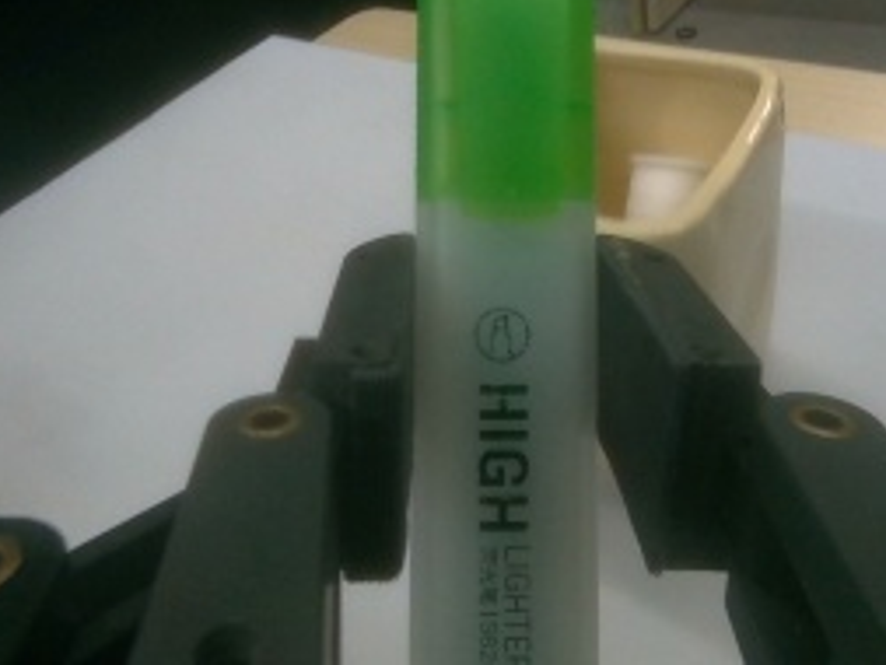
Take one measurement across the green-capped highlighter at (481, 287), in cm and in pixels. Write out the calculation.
Real size: about 1.9 cm
Opposite edges: (418, 287), (593, 287)
Size in the image = 593 - 418 = 175 px
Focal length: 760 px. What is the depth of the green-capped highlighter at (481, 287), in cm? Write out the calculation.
Distance = focal length * real size / size in the image = 760 * 1.9 / 175 = 8.3 cm
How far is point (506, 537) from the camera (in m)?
0.078
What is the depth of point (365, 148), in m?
0.443
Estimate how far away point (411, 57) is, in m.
0.558
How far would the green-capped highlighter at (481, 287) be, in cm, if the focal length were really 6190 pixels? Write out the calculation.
Distance = focal length * real size / size in the image = 6190 * 1.9 / 175 = 67.2 cm
